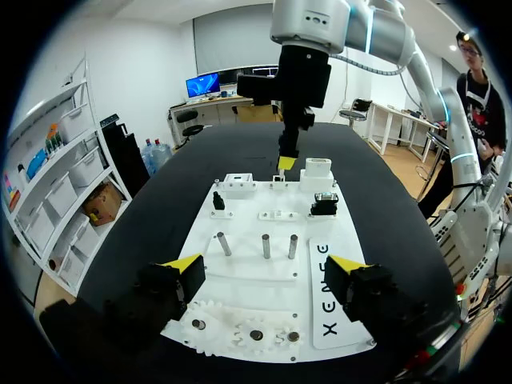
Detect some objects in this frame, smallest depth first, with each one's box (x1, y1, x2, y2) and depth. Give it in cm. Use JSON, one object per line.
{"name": "white assembly board", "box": [162, 182, 374, 363], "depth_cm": 16.2}
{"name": "metal peg", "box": [288, 234, 298, 259], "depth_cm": 17.2}
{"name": "metal peg", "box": [262, 234, 270, 259], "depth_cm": 17.6}
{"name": "metal peg", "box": [217, 232, 232, 256], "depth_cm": 18.1}
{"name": "plastic water bottle", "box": [141, 138, 157, 176], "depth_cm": 157.8}
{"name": "black office chair", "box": [339, 98, 372, 129], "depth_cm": 166.2}
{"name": "black office chair", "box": [174, 110, 204, 150], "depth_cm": 191.8}
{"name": "white desk", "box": [170, 95, 253, 145], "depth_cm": 218.9}
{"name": "computer monitor", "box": [186, 73, 220, 98], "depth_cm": 240.6}

